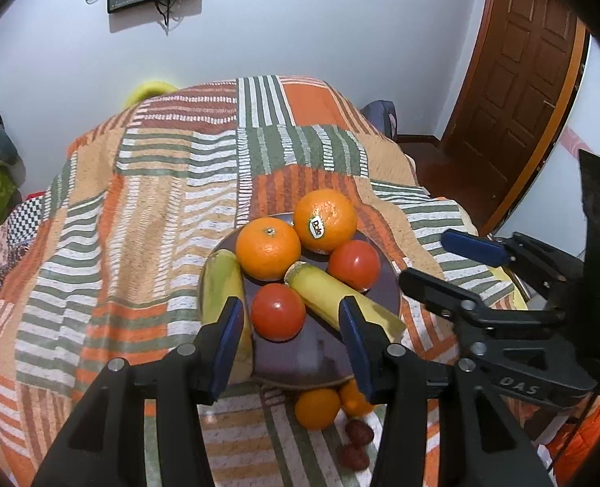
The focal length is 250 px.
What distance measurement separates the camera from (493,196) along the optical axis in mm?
1500

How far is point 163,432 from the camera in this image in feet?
0.122

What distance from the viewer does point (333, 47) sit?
3.253 ft

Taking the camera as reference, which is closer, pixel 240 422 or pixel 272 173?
pixel 240 422

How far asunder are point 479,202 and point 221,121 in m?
1.874

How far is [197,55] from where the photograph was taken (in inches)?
31.19

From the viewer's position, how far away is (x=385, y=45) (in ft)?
3.434

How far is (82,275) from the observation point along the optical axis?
216 millimetres

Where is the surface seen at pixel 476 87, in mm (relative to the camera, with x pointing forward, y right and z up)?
(1246, 1371, 1182)

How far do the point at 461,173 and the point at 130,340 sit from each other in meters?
2.226

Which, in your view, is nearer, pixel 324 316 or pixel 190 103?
pixel 324 316

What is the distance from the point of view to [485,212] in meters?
1.440

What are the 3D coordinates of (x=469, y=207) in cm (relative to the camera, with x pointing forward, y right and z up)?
(144.7, 120.0, 24.8)

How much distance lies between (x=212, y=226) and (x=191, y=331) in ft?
0.408

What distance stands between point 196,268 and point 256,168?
182mm

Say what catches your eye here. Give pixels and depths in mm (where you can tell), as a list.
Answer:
- bedspread (151, 222): 259 mm
- wooden door (521, 101)
- dark purple plate (304, 358): 192 mm

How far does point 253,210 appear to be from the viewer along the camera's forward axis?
0.291m

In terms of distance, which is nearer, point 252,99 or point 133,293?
point 133,293
